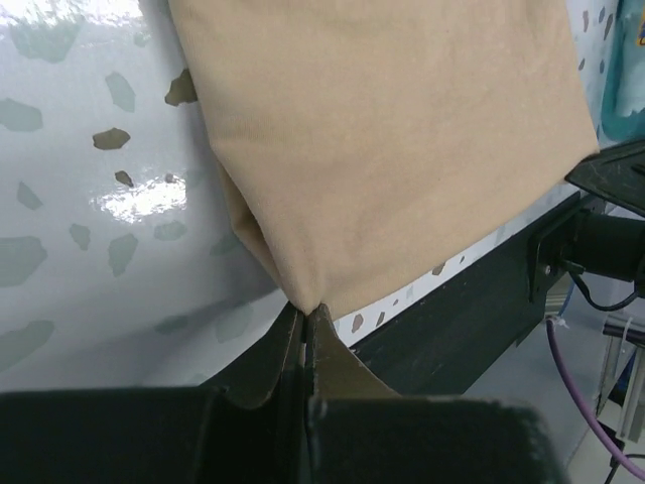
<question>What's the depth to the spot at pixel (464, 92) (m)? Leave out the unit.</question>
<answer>0.201</answer>
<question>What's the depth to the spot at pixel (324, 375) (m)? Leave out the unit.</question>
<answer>0.081</answer>
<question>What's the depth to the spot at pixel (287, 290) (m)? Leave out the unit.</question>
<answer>0.138</answer>
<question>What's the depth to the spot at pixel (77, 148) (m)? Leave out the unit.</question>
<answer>0.114</answer>
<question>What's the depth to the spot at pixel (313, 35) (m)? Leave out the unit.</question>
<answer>0.151</answer>
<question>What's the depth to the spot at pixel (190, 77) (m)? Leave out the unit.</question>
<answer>0.130</answer>
